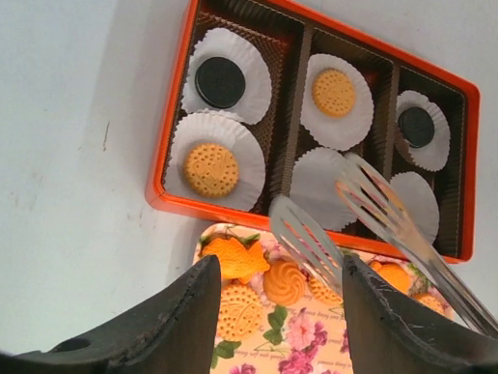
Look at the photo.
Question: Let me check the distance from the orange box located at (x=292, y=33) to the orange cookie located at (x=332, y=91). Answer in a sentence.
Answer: My estimate is 2.7 inches.

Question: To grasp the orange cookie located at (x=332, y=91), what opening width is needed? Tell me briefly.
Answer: Best guess: 1.8 inches.

